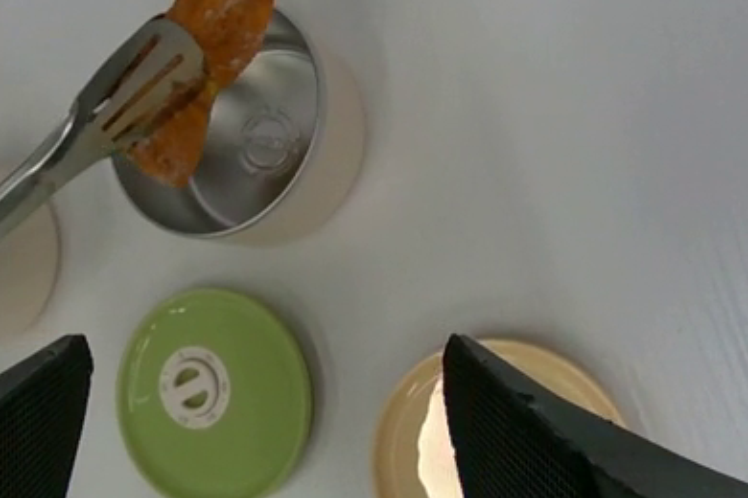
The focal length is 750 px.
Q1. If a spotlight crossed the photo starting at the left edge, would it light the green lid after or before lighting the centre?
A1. before

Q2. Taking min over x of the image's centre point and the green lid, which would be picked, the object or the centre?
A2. the object

